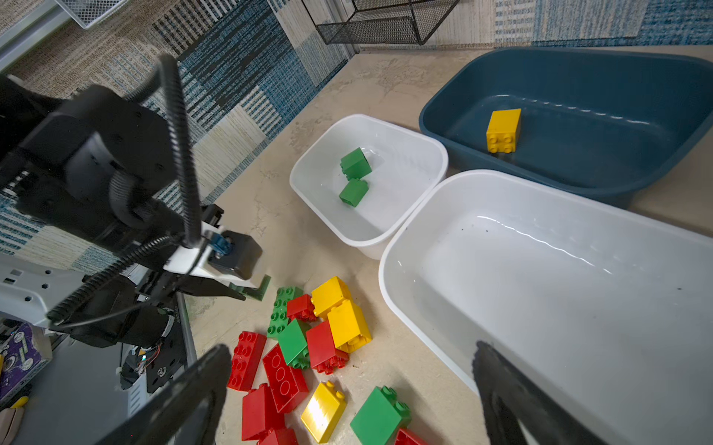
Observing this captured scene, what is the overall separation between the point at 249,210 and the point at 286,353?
0.347m

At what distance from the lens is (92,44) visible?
484 millimetres

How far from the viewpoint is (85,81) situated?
0.499 meters

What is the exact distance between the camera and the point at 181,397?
0.069 meters

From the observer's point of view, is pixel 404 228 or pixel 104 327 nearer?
pixel 404 228

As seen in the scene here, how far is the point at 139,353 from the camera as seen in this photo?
0.458 meters

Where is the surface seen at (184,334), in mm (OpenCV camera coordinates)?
(-294, 190, 438)

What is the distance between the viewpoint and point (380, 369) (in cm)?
26.6

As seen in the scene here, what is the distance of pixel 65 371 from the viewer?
546 millimetres

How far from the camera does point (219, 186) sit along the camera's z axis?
722 millimetres

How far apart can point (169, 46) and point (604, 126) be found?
780 millimetres

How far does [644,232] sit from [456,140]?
0.241m

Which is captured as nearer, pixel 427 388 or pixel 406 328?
pixel 427 388

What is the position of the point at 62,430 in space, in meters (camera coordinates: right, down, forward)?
(-0.516, 0.354, 0.444)

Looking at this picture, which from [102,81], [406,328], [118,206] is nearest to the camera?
[118,206]

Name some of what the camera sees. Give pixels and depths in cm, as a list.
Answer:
- blue tub [578, 166]: 27.7 cm

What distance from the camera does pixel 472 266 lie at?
0.275 metres

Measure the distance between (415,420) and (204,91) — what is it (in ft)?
2.418
